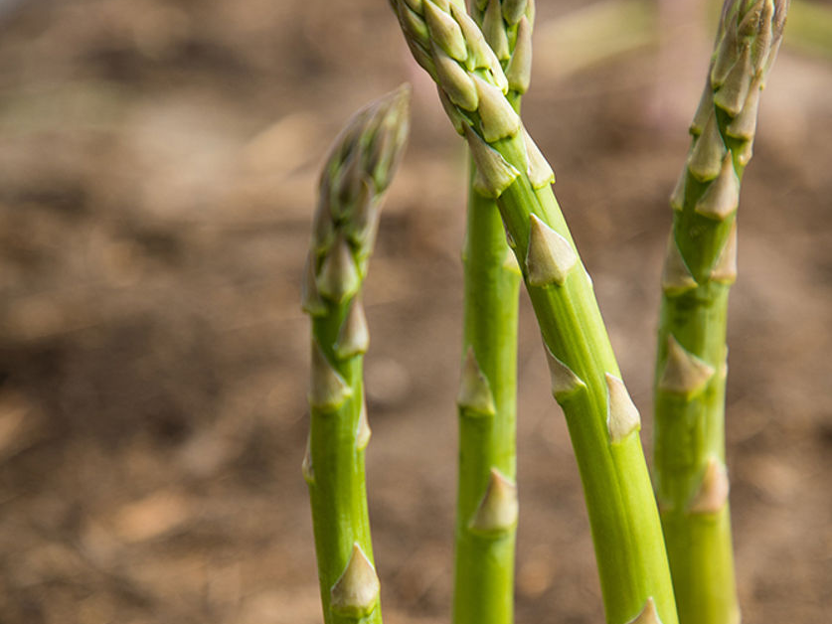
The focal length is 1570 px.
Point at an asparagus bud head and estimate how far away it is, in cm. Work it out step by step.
Pixel: (354, 200)
Edges: (316, 315), (404, 84)
Size in the image = √((404 − 316)² + (315 − 84)²) = 247 px
Physical size ≈ 4.5 cm
Depth = focal length × physical size ÷ size in the image = 1570 × 4.5 ÷ 247 = 28.6 cm
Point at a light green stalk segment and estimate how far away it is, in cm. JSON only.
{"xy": [702, 408], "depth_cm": 31.0}
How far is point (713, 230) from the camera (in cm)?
29.4
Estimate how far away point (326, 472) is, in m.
0.28
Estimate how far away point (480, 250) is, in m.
0.30
